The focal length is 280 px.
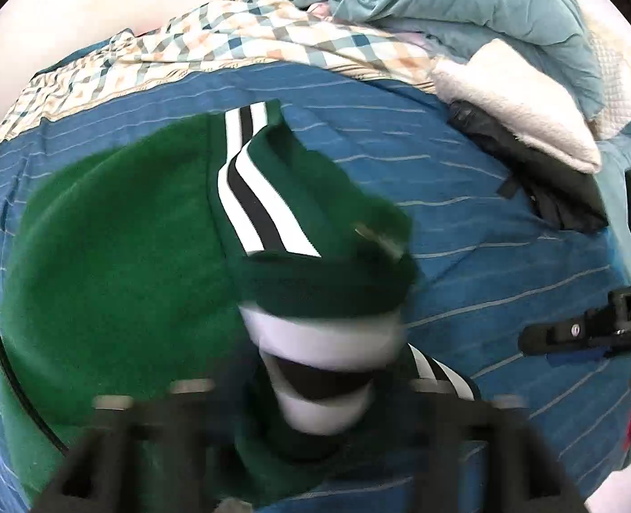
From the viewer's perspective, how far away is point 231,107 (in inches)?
13.21

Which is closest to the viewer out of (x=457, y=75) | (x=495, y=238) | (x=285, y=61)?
(x=495, y=238)

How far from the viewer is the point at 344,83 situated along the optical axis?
0.369 meters

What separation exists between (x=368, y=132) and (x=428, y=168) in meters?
0.086

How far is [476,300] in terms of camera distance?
0.715 ft

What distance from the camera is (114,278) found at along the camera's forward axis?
0.122 metres

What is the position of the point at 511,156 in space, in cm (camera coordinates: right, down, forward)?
(27.9, -14.2, 29.8)

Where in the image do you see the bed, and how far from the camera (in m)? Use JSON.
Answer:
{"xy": [509, 269], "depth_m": 0.233}

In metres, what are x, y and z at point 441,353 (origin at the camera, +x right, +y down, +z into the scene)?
(0.102, 0.078, 0.195)

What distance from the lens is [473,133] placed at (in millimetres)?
323

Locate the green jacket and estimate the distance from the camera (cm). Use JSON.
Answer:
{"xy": [127, 242], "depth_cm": 13.0}

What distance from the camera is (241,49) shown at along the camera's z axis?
390 mm

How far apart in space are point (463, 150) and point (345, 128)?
16.6 centimetres

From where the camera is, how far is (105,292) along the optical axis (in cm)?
11.7

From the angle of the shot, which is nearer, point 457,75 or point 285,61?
point 457,75

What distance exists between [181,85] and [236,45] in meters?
0.137

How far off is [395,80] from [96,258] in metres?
0.475

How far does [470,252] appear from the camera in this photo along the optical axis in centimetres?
24.0

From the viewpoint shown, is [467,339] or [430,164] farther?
[430,164]
